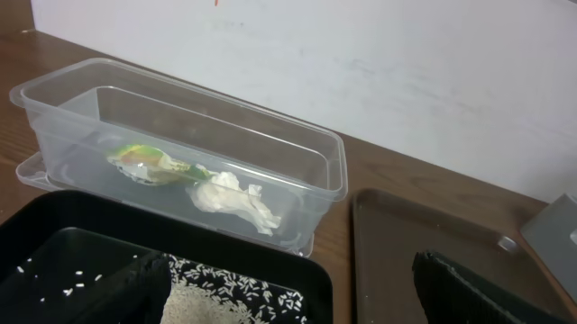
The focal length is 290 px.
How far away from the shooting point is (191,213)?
0.315m

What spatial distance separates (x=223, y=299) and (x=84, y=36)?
59.9cm

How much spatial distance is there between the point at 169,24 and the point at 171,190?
15.58 inches

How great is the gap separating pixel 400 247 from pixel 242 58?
17.26 inches

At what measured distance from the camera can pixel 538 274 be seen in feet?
1.416

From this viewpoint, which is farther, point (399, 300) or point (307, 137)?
point (307, 137)

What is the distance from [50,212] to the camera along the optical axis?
25.4 centimetres

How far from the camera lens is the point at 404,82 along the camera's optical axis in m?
0.573

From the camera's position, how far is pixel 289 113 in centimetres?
62.5

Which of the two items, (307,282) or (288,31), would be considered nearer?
(307,282)

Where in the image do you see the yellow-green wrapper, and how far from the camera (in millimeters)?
(149, 163), 285 millimeters

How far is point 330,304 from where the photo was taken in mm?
253

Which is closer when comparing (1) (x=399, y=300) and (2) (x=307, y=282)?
(2) (x=307, y=282)

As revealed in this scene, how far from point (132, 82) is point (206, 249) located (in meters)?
0.234

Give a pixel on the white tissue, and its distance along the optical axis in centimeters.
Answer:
(234,198), 30.4 centimeters

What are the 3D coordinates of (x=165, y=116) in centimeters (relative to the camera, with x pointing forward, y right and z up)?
(39.5, -17.0, 6.2)

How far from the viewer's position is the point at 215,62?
58.2 cm

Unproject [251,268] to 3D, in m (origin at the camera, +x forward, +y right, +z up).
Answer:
(0.286, -0.039, -0.104)

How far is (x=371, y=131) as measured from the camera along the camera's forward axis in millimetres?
630
